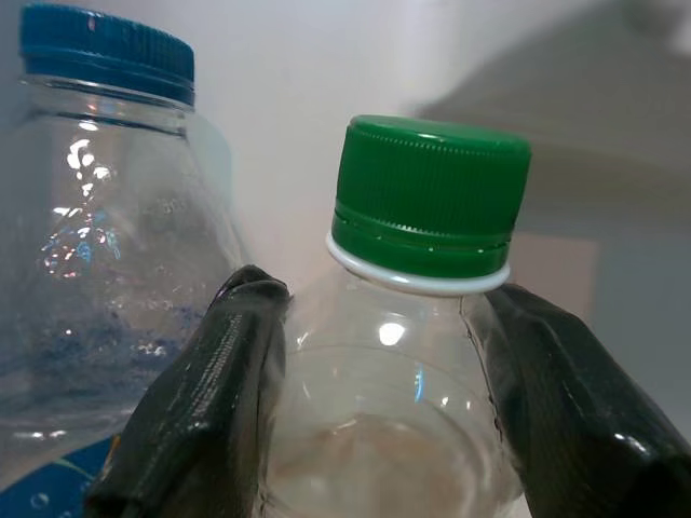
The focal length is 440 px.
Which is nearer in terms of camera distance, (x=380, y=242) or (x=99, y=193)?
(x=380, y=242)

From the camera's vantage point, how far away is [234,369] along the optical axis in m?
0.065

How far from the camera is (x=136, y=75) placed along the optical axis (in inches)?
3.52

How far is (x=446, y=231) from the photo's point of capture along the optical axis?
0.061 m

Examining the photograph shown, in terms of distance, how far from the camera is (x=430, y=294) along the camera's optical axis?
0.218 ft

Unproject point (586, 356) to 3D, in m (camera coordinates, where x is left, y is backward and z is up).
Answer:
(-0.037, -0.068, -0.015)

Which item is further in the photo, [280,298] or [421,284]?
[280,298]

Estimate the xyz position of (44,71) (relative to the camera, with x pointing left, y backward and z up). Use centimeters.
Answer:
(5.9, -8.5, 3.6)

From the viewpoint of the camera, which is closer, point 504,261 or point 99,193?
point 504,261

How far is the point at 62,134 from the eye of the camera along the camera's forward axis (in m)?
0.092

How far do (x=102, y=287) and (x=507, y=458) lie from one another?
8.9cm

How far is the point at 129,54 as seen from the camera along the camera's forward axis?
0.288ft

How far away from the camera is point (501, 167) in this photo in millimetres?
64

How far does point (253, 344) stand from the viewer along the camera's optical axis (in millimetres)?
71

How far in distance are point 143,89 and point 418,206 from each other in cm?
6.7

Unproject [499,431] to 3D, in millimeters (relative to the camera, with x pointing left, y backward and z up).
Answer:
(-26, -76, -30)

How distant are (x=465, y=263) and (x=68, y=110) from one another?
0.281 feet

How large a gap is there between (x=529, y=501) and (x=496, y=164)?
0.053 m

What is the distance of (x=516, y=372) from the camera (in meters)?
0.072
